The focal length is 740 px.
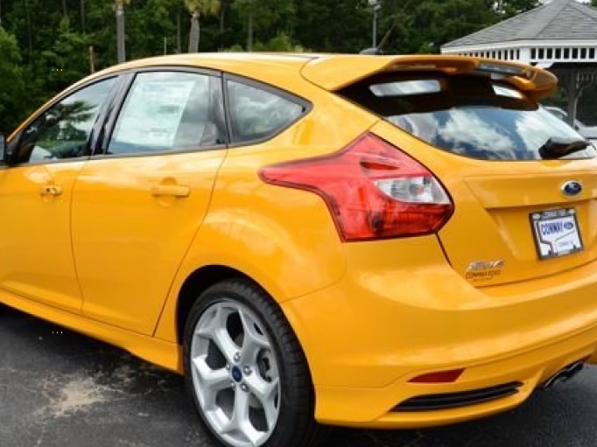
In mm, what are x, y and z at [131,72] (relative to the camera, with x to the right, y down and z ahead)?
(-851, -774, 3809)

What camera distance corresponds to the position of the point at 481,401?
2576 millimetres

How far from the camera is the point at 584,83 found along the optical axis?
18665 millimetres

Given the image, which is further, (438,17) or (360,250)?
(438,17)

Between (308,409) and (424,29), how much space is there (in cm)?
7192

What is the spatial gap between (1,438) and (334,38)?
72058 millimetres

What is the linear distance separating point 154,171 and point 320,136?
3.07 ft

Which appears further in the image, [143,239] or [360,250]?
[143,239]

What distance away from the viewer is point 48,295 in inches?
163

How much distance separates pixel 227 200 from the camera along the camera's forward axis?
115 inches

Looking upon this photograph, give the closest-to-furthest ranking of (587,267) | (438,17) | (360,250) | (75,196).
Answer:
1. (360,250)
2. (587,267)
3. (75,196)
4. (438,17)

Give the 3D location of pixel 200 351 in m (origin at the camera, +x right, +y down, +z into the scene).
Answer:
(-0.41, 0.54, 3.14)

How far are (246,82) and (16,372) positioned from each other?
2168 millimetres

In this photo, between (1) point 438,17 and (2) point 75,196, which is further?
(1) point 438,17

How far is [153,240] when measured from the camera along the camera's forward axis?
10.8 feet

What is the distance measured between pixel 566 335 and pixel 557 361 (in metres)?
0.11

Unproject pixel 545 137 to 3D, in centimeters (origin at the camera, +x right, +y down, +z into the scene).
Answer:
(105, -36, 310)

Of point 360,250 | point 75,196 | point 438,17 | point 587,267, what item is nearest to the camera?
point 360,250

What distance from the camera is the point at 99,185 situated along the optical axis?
3612 mm

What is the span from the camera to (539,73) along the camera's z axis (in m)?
3.47

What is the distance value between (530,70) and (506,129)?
0.57m

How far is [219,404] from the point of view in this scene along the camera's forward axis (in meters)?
3.16

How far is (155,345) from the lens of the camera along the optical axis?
11.2 ft
